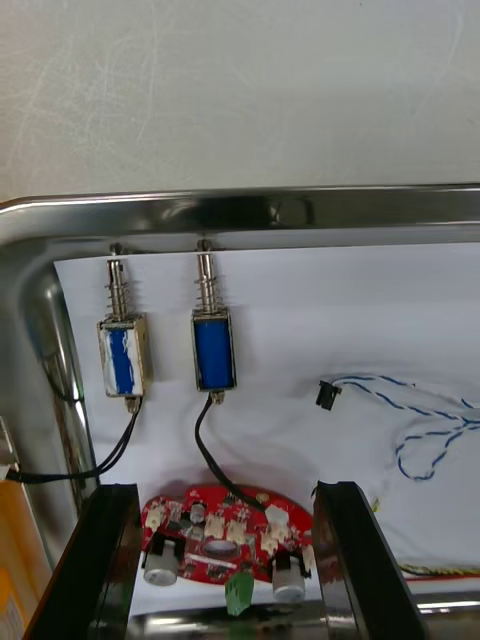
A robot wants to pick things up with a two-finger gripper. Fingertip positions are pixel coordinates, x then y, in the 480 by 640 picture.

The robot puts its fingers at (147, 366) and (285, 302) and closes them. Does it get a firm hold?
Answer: No

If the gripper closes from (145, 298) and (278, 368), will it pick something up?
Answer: No

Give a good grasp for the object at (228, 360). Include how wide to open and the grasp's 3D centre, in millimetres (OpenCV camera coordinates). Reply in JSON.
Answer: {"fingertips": [[171, 356], [254, 339]], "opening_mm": 34, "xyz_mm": [-7, 15, 159]}

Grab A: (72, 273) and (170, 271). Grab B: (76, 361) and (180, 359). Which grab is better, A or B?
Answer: B

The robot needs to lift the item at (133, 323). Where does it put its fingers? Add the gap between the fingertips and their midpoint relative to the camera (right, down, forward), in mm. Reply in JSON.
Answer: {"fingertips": [[73, 329], [174, 324]], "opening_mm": 39, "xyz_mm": [-41, 6, 153]}

